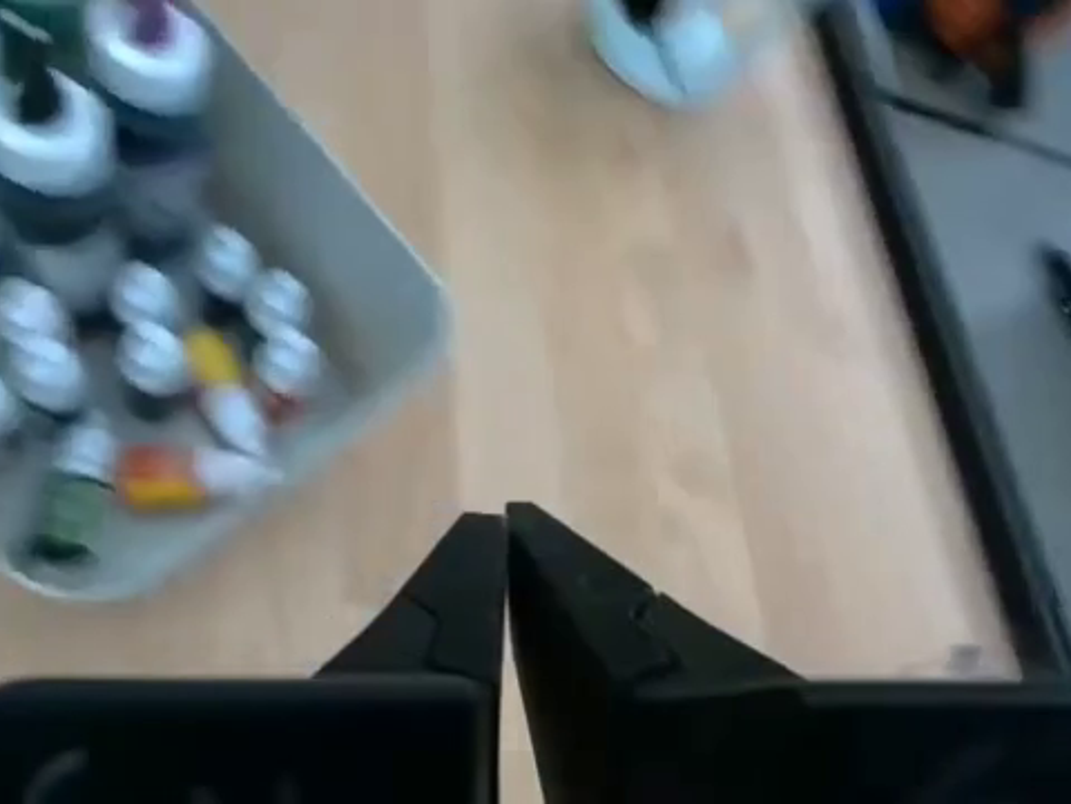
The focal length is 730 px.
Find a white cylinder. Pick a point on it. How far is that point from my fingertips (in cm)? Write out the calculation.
Where the fingertips would meet: at (503, 528), depth ~ 10.9 cm
White cylinder: at (674, 45), depth ~ 41.1 cm
Forward = object depth - fingertip depth = 41.1 - 10.9 = 30.2 cm
Right of the fingertips ~ 12.7 cm
Down from the fingertips ~ -22.3 cm
Straight-line distance = sqrt(forward**2 + right**2 + down**2) = sqrt(30.2**2 + 12.7**2 + (-22.3)**2) = 39.6 cm
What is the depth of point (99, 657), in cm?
22.3
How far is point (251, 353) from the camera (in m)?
0.270
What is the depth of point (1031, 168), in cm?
231.4
